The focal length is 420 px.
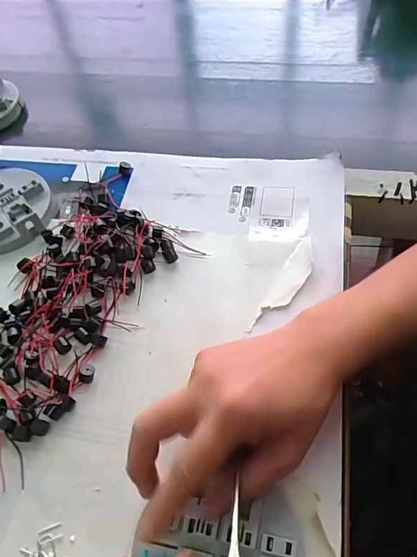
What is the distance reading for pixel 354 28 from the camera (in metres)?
0.61

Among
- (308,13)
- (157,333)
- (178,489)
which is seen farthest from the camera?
(308,13)

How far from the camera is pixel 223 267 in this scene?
0.38 metres

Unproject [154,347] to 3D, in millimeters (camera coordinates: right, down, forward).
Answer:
(-43, 57, 337)

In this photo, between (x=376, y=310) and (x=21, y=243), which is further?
(x=21, y=243)

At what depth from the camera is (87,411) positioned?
1.025 ft

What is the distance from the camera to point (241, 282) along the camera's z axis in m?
0.37

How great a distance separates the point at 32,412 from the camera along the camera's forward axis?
1.005 ft

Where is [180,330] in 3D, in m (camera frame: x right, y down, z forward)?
(-0.023, 0.044, 0.346)

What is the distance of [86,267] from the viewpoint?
36.9 cm

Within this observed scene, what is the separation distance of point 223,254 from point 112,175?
160mm

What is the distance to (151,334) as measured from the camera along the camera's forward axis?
345mm

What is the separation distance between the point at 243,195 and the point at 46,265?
0.20 m

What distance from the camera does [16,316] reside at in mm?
355

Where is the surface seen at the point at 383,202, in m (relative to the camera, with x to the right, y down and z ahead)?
(0.175, -0.075, 0.413)

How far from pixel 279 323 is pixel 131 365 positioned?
0.12 m

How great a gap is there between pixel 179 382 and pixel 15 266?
190mm

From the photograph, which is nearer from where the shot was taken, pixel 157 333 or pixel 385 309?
pixel 385 309

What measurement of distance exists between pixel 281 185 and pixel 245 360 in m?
0.23

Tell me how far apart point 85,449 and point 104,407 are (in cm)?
3.2

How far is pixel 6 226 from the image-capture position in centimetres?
39.6

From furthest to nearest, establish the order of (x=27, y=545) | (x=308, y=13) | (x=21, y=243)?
(x=308, y=13), (x=21, y=243), (x=27, y=545)

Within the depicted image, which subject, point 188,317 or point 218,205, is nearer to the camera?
point 188,317
